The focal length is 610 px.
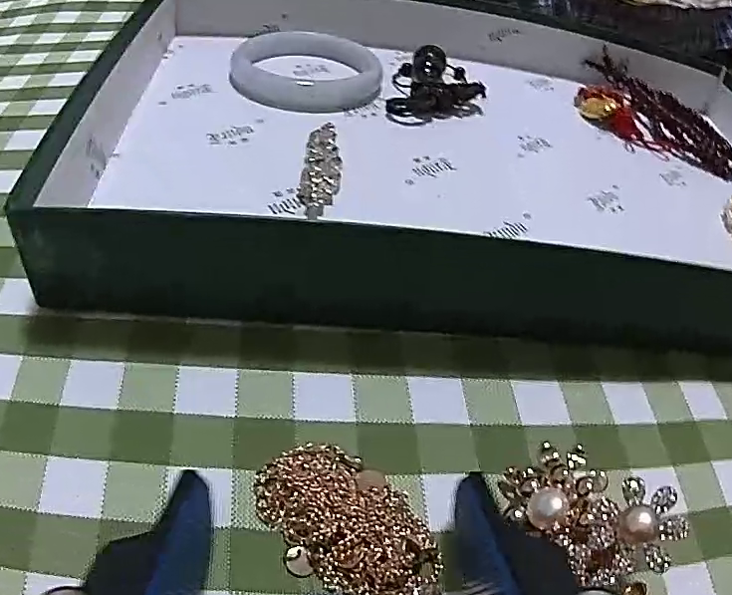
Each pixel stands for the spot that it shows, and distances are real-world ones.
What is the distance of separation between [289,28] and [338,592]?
277mm

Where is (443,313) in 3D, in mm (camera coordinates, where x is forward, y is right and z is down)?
(163, 21, 4)

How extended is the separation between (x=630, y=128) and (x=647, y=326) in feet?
0.497

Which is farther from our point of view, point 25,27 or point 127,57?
point 25,27

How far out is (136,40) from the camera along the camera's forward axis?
230 mm

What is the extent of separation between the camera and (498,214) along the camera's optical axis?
21.4cm

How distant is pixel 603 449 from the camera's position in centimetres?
15.0

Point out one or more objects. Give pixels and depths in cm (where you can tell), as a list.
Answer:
- green tray (434, 285): 15.4 cm
- jade bangle (305, 64)
- pearl brooch (599, 520): 11.8 cm

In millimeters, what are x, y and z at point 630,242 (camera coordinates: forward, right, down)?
(217, 100, -22)

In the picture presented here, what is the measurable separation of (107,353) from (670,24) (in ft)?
3.658

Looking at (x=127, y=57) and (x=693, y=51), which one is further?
(x=693, y=51)

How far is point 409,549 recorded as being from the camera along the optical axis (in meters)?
0.120

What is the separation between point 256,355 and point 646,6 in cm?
94.5

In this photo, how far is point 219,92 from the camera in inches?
9.86

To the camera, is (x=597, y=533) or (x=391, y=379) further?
(x=391, y=379)

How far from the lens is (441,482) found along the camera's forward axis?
13.6 centimetres

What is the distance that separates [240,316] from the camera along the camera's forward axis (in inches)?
6.30

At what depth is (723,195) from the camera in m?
0.265
